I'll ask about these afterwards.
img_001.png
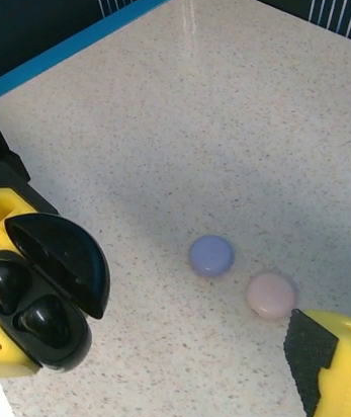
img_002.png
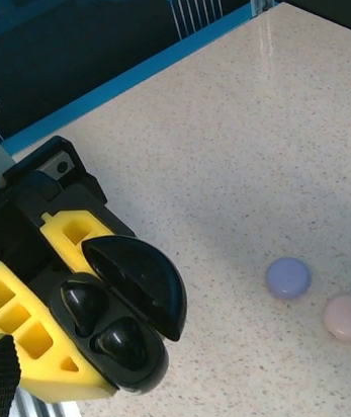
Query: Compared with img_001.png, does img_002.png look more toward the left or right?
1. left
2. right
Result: 1
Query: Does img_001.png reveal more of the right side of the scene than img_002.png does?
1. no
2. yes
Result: 2
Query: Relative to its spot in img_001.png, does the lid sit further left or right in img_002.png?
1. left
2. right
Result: 2
